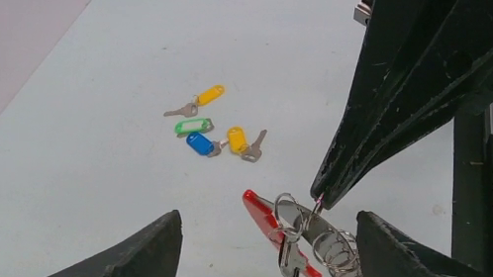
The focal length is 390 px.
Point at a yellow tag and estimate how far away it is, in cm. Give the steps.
Position in the image: (214, 92)
Endpoints: (196, 103), (223, 87)
Size in the image = sqrt((223 - 196)^2 + (103 - 87)^2) = 31 px
Physical size ≈ 4.8 cm
Depth = focal length * physical size / size in the image = 390 * 4.8 / 31 = 60.4 cm
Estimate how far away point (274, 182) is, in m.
0.478
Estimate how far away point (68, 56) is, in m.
0.707
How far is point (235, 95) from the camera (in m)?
0.575
